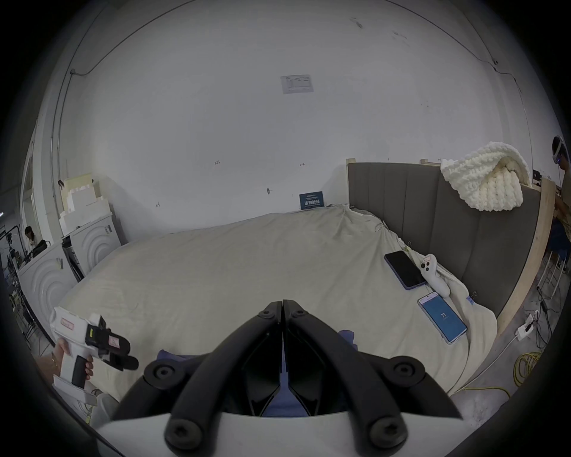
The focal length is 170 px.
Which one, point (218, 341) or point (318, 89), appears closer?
point (218, 341)

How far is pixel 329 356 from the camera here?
0.051 metres

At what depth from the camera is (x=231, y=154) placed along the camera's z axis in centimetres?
110.9

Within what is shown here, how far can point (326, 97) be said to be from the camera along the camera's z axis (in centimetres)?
98.6

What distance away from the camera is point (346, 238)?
2.217 ft

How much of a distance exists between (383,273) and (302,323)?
0.477 metres

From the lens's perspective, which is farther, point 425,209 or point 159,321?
point 425,209

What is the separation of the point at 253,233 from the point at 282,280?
1.544 ft

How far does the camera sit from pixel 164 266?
676mm

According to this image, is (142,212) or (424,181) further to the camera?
(142,212)

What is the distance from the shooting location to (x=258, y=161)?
1.141m

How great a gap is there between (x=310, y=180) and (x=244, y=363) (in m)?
1.242

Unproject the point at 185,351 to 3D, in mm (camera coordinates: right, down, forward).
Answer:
(-241, 292, 287)

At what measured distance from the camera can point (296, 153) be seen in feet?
3.724

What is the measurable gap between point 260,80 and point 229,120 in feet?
1.274

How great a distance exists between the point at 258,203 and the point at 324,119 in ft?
2.641

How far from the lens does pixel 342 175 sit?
1.199m

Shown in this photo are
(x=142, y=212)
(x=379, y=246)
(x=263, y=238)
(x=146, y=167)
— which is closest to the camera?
(x=379, y=246)

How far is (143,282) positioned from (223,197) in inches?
32.72

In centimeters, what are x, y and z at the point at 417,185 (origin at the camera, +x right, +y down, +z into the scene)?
(44.3, -14.6, 44.6)

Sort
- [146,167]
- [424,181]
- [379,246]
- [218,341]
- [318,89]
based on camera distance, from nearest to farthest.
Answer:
1. [218,341]
2. [424,181]
3. [379,246]
4. [318,89]
5. [146,167]

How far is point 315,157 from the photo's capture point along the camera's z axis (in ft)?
3.769

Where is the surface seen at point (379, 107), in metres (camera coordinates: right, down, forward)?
(0.763, -0.991, 1.002)
